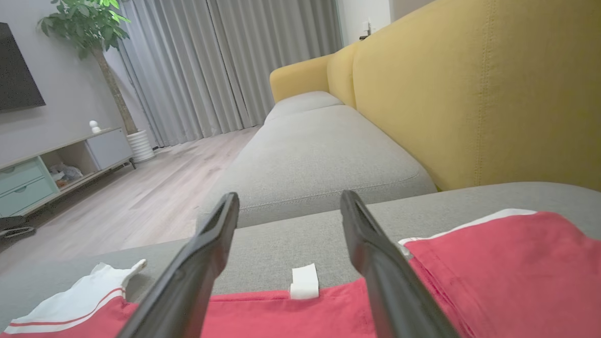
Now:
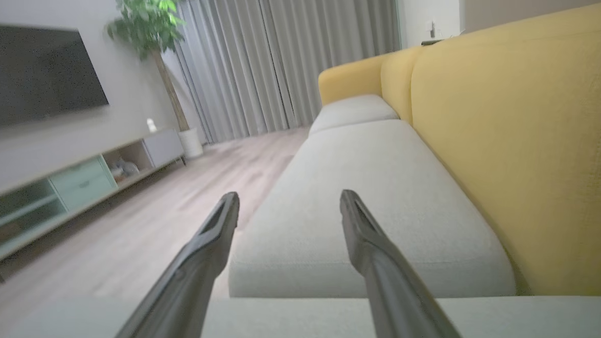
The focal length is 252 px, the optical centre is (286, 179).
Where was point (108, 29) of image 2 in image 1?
[42, 24]
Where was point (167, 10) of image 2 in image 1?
[109, 7]
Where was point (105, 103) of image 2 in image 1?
[40, 103]
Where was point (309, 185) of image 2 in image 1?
[267, 152]
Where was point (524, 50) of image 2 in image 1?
[430, 15]
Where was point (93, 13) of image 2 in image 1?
[25, 8]
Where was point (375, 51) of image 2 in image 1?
[321, 53]
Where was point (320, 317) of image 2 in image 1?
[283, 223]
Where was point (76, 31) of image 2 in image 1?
[6, 26]
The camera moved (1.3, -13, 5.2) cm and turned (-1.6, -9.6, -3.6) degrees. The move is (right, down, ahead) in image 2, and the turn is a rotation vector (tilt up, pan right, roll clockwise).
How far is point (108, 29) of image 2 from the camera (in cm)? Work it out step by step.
In image 1: (42, 24)
Lens distortion: too large to triangulate
Depth by eye ~ 258.6 cm
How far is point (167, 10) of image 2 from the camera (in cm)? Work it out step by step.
In image 1: (109, 7)
Lens distortion: too large to triangulate
Depth by eye ~ 279.7 cm
